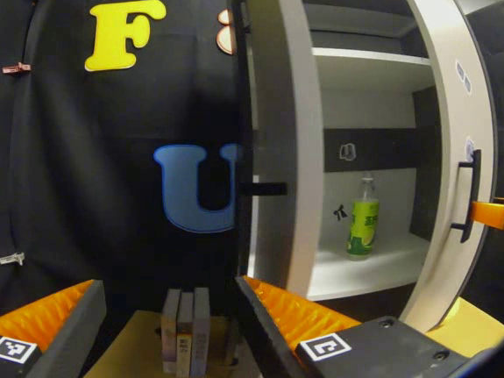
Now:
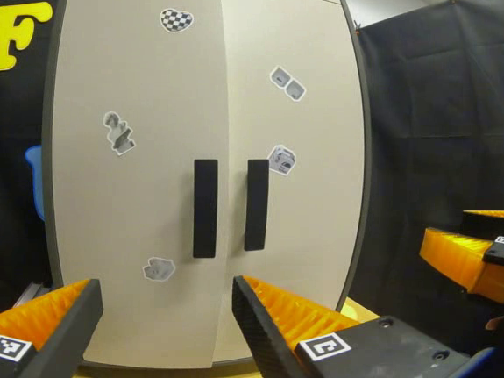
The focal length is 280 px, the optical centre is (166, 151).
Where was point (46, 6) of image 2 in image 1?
[157, 3]
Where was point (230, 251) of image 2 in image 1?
[433, 245]
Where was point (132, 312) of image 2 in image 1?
hidden
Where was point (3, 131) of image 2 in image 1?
[130, 131]
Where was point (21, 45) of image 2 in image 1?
[139, 42]
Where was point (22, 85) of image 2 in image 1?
[146, 84]
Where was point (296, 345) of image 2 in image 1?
on the gripper
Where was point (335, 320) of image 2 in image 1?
on the gripper
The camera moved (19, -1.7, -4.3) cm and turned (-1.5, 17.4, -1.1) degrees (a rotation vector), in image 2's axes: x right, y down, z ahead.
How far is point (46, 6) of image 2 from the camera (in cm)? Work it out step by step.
In image 1: (157, 3)
Lens distortion: too large to triangulate
Depth by eye ~ 90.7 cm
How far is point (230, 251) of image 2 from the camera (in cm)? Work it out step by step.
In image 1: (433, 245)
Lens distortion: too large to triangulate
Depth by eye ~ 37.7 cm
